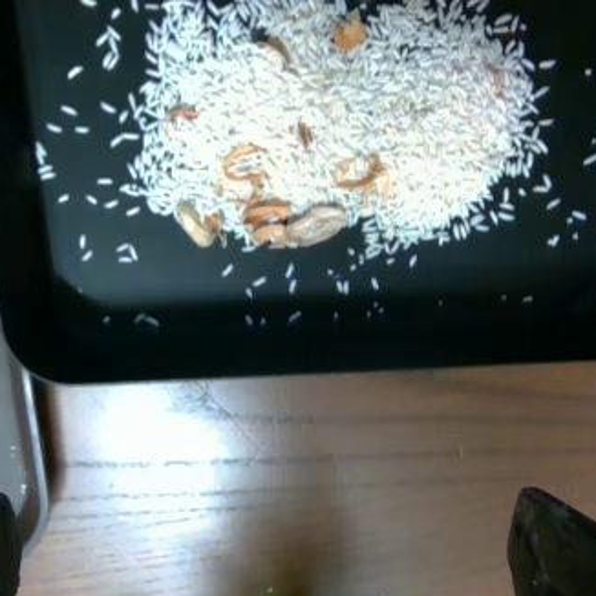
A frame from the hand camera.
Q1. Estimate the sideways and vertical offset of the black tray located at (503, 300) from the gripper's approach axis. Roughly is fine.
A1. 0.11 metres right, 0.03 metres down

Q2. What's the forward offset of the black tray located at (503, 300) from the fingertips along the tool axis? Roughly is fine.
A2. 0.18 metres

